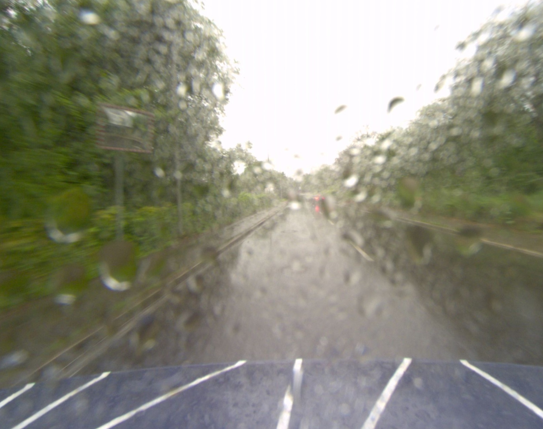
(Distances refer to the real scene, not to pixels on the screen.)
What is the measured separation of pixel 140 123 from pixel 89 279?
3.40 metres

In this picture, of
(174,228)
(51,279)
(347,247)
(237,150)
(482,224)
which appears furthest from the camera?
(237,150)

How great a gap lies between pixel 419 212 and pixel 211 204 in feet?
41.1

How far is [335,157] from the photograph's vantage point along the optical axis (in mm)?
65023

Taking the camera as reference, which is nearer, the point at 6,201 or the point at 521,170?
the point at 6,201

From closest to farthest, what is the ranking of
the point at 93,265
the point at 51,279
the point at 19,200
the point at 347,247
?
the point at 19,200, the point at 51,279, the point at 93,265, the point at 347,247

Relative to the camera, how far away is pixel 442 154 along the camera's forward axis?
18637 mm

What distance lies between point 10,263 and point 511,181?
15.9m

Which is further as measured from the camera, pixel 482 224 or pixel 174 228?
pixel 482 224

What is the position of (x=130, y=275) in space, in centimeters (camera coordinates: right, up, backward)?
(-281, -123, -692)

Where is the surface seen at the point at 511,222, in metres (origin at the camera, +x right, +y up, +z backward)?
(8.19, -0.27, -10.28)

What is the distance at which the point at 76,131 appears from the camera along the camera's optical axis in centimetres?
882

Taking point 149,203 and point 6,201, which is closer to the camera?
point 6,201

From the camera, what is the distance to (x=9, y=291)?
15.6 ft

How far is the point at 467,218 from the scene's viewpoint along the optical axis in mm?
12725

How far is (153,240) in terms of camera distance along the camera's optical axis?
8666 mm

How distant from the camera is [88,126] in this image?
8.46 metres

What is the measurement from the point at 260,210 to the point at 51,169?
24559 mm

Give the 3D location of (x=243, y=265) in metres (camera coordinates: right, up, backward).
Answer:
(-0.64, -1.23, -7.98)

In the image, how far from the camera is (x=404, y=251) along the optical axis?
8912 mm

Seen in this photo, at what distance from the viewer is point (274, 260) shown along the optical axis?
8.15 m

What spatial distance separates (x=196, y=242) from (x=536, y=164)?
46.1 ft

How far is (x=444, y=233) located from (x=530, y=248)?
11.3 ft
